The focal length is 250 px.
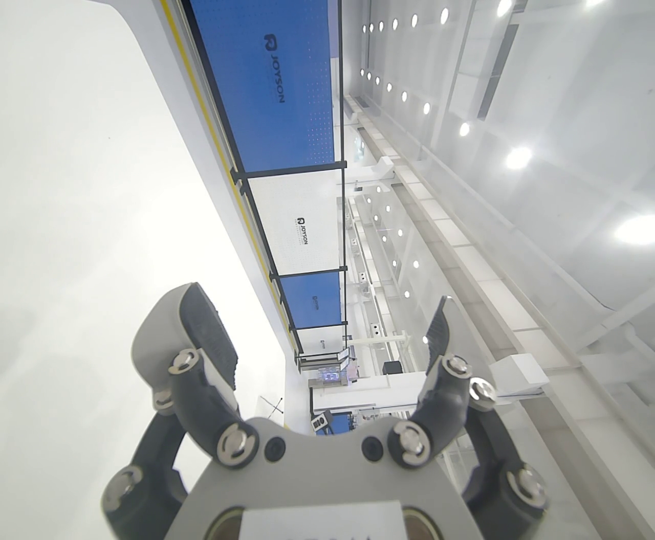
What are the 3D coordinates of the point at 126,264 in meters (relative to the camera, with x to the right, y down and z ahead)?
(-0.214, -0.023, 0.246)

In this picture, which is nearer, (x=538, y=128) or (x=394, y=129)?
(x=538, y=128)

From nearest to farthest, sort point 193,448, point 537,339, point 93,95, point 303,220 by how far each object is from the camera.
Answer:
point 93,95
point 193,448
point 303,220
point 537,339

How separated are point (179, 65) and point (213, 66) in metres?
0.342

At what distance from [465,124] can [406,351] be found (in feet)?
16.052

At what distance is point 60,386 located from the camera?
172 millimetres

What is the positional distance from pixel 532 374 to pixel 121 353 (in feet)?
14.312

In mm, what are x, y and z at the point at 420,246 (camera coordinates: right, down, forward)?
(2355, -954, 5637)

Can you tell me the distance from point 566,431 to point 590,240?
2564 millimetres

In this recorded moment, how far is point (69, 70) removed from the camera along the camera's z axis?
0.198 metres

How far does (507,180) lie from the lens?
3708 mm

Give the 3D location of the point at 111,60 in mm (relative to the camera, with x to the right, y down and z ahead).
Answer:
(-239, -252, 247)

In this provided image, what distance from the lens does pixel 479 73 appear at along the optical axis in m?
3.854

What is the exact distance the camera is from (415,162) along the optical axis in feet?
18.817

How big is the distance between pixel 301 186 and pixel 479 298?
393.5 cm

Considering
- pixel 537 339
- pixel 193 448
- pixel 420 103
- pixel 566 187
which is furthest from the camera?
pixel 420 103

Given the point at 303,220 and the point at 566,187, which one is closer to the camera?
the point at 303,220

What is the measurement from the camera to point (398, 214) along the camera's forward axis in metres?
6.270

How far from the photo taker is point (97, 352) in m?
0.205

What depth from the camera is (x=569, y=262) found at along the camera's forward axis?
3.097 metres

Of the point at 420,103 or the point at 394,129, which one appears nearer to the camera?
the point at 420,103

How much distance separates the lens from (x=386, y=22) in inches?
234.19

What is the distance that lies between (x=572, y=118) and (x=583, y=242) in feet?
5.063
